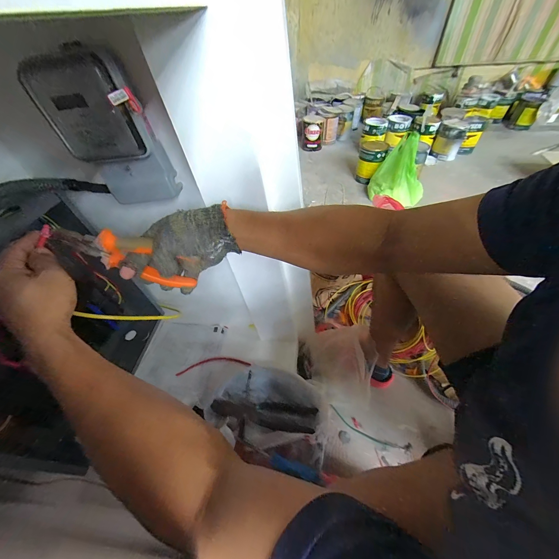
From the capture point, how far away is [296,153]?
407mm

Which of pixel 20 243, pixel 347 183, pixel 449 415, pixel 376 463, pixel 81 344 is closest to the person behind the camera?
pixel 81 344

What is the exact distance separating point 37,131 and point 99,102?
9.37 inches

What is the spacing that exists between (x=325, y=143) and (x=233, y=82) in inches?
77.21

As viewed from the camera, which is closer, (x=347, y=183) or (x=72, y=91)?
(x=72, y=91)

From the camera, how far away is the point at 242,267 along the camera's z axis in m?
0.544

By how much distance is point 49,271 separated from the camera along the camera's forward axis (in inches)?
10.72

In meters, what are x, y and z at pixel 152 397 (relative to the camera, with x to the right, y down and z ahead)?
(-0.131, 0.123, 0.261)

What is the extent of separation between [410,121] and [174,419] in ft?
7.648

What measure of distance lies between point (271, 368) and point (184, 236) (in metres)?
0.459

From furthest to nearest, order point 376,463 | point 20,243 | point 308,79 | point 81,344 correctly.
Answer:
point 308,79 > point 376,463 > point 20,243 > point 81,344

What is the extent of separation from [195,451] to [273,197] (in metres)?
0.388

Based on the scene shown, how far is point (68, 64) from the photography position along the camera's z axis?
291 mm

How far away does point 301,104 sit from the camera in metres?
2.124

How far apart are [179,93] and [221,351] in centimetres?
60.6

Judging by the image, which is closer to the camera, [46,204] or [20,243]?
[20,243]

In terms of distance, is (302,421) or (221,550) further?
(302,421)

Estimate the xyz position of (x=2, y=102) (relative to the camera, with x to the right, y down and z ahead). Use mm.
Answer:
(-449, -287, 407)

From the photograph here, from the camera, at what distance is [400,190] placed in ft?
4.498

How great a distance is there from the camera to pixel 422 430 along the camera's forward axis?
0.666 meters

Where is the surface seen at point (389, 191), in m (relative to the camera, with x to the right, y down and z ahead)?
(0.608, -0.488, 1.389)

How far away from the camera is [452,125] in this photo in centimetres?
180.0

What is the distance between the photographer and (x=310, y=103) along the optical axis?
2183 millimetres
